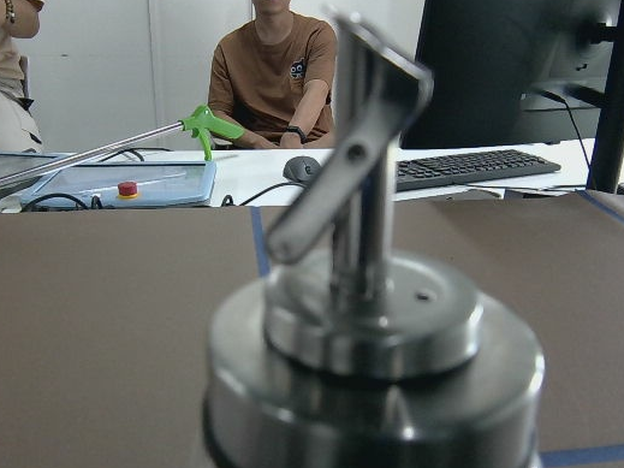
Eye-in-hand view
Q1. How far back from the lens is the spot at (x=30, y=315)?
A: 63.8 centimetres
B: 39.9 centimetres
C: 24.9 centimetres
D: 102.1 centimetres
A1. B

Q2. Is the camera closer to the spot at (x=581, y=347) than to the spot at (x=612, y=278)?
A: Yes
B: No
A2. A

Q3. Which is farther from the spot the photo was taken from, the spot at (x=605, y=231) or the spot at (x=219, y=31)?
A: the spot at (x=605, y=231)
B: the spot at (x=219, y=31)
A3. B

